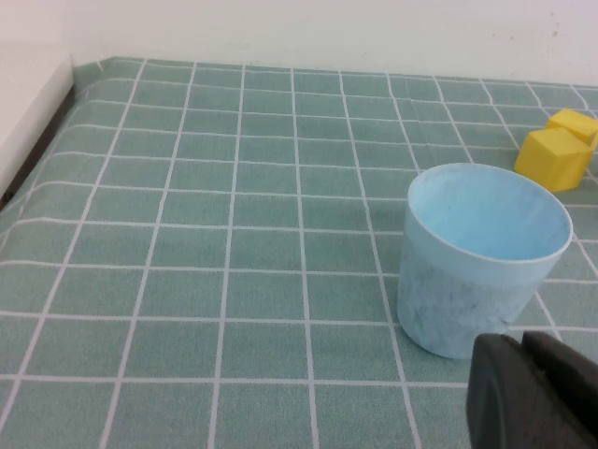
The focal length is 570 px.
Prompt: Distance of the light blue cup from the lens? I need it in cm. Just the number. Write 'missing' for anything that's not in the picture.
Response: 25.2

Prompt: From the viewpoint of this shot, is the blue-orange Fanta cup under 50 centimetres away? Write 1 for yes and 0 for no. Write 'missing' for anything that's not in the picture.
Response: missing

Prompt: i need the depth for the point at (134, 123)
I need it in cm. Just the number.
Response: 47.2

